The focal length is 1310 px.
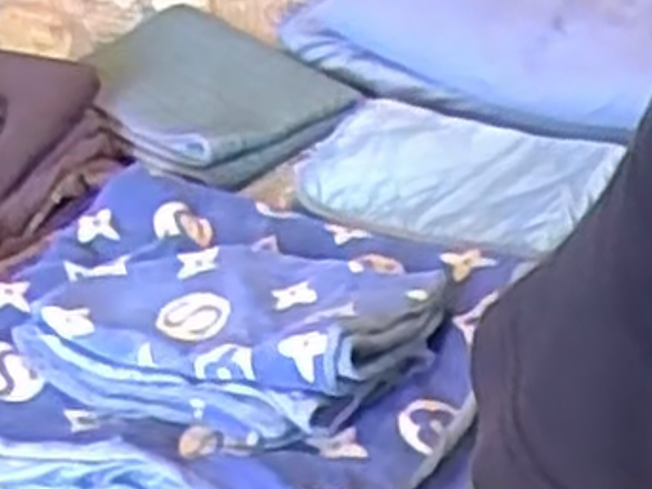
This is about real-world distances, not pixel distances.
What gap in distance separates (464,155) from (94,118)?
0.431m

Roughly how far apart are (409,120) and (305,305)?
408 mm

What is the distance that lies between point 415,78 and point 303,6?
0.901 ft

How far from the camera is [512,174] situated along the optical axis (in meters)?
1.418

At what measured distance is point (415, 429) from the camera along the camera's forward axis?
1.072 metres

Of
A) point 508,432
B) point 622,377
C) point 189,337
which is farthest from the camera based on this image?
point 189,337

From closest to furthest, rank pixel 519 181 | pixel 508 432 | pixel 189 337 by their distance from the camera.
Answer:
1. pixel 508 432
2. pixel 189 337
3. pixel 519 181

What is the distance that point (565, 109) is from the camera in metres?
1.530

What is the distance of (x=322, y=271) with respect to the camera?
4.137ft

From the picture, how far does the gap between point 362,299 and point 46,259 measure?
13.99 inches

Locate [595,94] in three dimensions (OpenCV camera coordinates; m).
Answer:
(0.319, -0.178, 1.530)

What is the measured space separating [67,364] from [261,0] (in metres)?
0.780

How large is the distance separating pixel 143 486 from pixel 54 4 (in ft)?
3.235

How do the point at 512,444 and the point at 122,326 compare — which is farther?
the point at 122,326

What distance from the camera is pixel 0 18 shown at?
6.003ft

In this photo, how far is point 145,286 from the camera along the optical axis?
123.7cm

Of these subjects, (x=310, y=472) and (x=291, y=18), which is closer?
(x=310, y=472)

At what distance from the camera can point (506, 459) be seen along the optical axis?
0.307m

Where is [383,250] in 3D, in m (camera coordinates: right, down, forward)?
(0.057, 0.006, 1.307)

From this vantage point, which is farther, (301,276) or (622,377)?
(301,276)

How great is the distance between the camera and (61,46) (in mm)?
1736

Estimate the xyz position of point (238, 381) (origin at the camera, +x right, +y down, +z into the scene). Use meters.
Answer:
(-0.072, 0.113, 1.094)

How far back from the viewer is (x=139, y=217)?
137.1 cm
